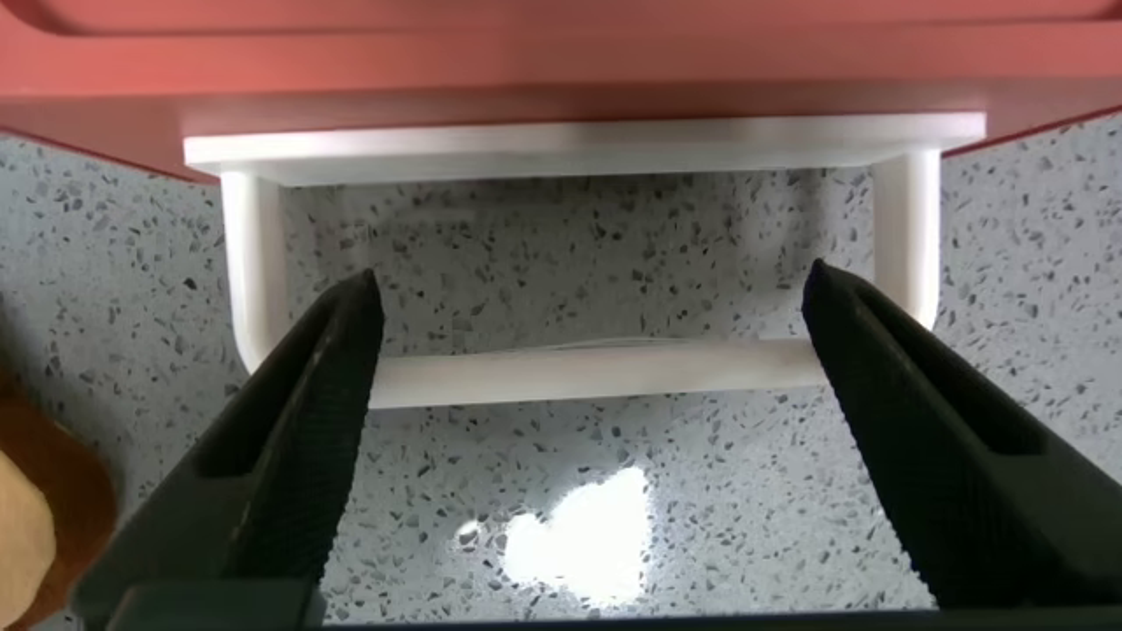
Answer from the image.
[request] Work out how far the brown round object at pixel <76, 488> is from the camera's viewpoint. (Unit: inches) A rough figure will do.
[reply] Around 6 in.
